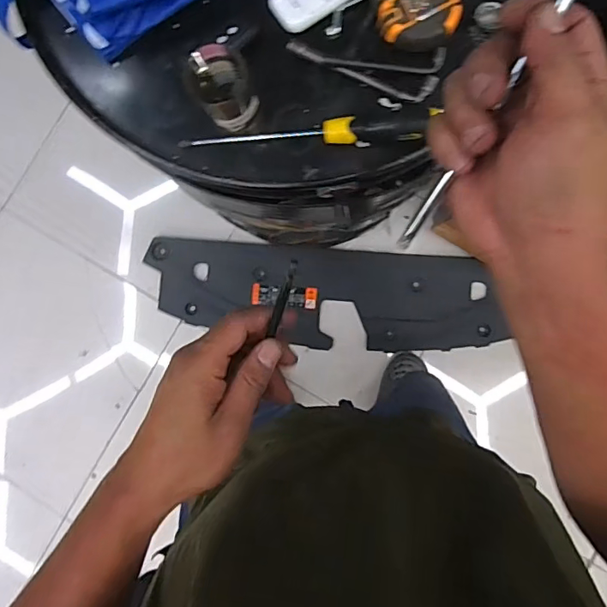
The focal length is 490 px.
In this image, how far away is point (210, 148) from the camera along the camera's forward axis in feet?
1.566

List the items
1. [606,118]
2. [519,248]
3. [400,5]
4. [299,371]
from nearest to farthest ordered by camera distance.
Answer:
[606,118], [519,248], [400,5], [299,371]

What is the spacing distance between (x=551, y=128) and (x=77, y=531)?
34.8 centimetres

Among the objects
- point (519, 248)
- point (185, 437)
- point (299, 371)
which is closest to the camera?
point (519, 248)

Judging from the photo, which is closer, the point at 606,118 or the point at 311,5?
the point at 606,118

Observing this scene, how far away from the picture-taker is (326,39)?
1.497ft

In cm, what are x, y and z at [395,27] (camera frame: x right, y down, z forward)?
(8.6, -25.9, 42.7)

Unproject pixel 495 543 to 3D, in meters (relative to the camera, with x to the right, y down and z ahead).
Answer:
(0.102, 0.124, 0.285)

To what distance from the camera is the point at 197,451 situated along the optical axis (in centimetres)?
30.3

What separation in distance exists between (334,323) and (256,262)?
26.5 cm

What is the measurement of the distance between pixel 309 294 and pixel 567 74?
1.130 m

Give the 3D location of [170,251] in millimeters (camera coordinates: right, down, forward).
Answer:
(-362, -151, 1334)

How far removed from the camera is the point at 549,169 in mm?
204

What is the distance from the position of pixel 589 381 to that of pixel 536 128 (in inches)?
5.38

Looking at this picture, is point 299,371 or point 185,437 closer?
point 185,437

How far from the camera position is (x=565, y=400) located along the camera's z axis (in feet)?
0.953

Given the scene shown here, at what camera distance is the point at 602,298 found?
0.242m

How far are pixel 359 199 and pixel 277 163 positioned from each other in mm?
93

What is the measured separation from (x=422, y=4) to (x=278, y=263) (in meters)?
0.939

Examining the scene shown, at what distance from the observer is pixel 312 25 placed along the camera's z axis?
448 millimetres

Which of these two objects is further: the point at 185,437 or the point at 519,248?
the point at 185,437

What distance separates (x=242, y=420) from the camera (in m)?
0.313

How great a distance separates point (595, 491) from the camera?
296mm
